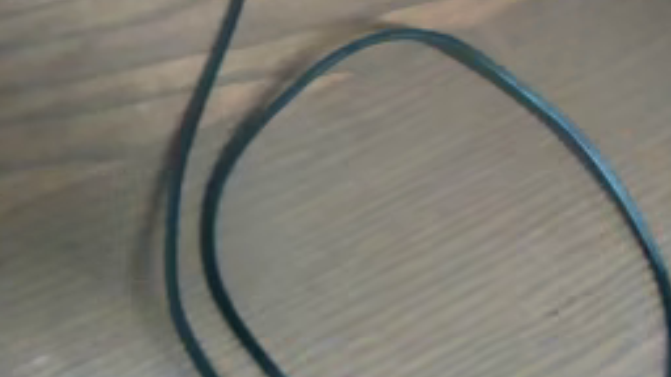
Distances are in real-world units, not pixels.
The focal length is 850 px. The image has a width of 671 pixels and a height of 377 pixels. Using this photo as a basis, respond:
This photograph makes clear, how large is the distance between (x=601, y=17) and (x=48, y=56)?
0.856 feet

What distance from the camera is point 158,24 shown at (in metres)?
0.330

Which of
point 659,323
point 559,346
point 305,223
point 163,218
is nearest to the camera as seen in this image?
point 163,218

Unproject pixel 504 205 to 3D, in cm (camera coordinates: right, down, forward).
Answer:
(6.6, 0.6, 36.4)

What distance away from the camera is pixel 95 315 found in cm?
28.2

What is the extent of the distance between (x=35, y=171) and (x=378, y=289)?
13.4 cm

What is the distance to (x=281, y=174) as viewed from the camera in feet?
1.077

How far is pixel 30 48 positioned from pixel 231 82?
0.080m

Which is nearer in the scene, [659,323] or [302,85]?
[302,85]

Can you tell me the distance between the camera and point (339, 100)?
13.81 inches

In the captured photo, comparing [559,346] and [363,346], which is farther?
[559,346]

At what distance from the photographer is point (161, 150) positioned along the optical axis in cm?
31.2

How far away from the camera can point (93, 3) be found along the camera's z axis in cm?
32.1

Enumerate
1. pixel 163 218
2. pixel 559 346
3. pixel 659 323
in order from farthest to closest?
1. pixel 659 323
2. pixel 559 346
3. pixel 163 218

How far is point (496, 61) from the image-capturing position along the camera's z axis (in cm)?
39.0

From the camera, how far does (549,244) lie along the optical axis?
14.41 inches

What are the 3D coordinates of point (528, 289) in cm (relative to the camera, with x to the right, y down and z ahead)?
(7.3, 3.9, 35.4)

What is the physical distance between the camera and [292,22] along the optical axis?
0.355 m

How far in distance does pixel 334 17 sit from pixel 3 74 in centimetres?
14.1

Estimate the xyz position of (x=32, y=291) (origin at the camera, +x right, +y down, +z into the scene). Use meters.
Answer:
(-0.102, 0.035, 0.276)

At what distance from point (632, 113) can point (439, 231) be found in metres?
0.122

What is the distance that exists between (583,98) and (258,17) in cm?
15.2
